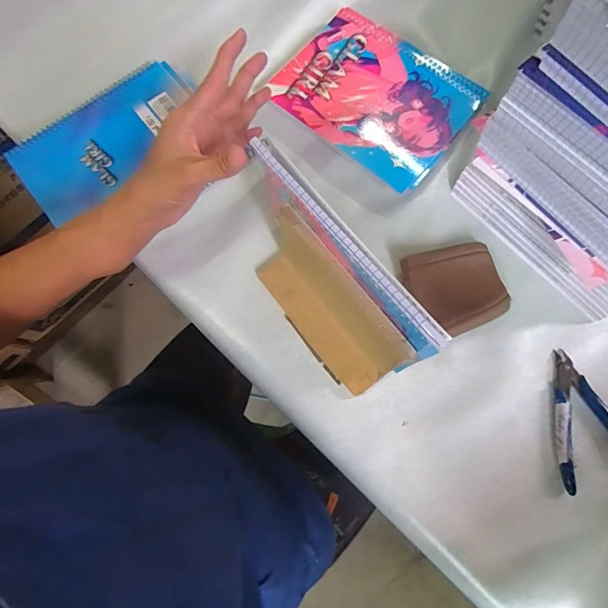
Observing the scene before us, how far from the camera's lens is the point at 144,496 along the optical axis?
0.29 m

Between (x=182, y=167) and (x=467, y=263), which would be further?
(x=467, y=263)

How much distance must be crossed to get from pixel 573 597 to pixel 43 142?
0.68m

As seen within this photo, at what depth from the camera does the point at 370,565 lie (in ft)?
3.71

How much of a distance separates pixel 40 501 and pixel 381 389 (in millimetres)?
284

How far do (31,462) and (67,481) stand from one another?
0.02m

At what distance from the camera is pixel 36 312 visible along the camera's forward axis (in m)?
0.38

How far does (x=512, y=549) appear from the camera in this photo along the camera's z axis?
1.218 ft

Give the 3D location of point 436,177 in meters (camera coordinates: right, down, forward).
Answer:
(0.147, -0.140, 0.464)

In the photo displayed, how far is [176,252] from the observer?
1.475 ft

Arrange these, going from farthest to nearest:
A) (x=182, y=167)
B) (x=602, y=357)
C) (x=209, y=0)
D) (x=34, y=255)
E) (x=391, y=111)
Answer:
(x=209, y=0) → (x=391, y=111) → (x=602, y=357) → (x=34, y=255) → (x=182, y=167)

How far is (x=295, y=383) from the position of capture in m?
0.41

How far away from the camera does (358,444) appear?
0.40 metres

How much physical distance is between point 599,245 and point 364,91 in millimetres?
281

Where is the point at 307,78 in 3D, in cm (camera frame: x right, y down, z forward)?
(0.3, -25.2, 46.7)

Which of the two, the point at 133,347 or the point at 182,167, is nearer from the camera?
the point at 182,167

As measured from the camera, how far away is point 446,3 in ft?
1.71

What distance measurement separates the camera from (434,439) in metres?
0.39

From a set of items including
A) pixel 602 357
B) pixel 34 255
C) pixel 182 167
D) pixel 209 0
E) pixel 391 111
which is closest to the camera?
pixel 182 167

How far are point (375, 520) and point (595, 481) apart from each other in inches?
34.99

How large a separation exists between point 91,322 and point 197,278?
105.8cm

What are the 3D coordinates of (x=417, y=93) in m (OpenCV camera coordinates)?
(0.124, -0.230, 0.457)

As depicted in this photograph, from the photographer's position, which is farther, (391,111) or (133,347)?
(133,347)
